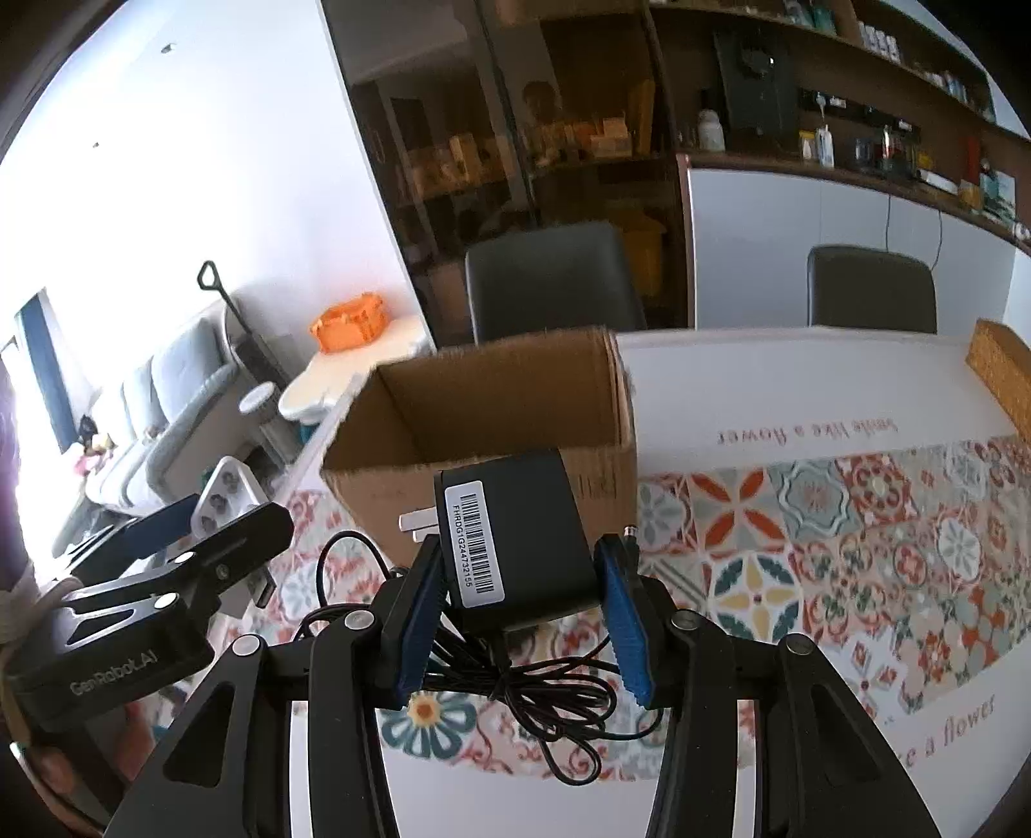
To centre the patterned cloth at (814, 539) in view, should the wrist camera pan left or right?
right
Would lifting the patterned cloth at (814, 539) straight up in the picture leave it on the right side of the image?
yes
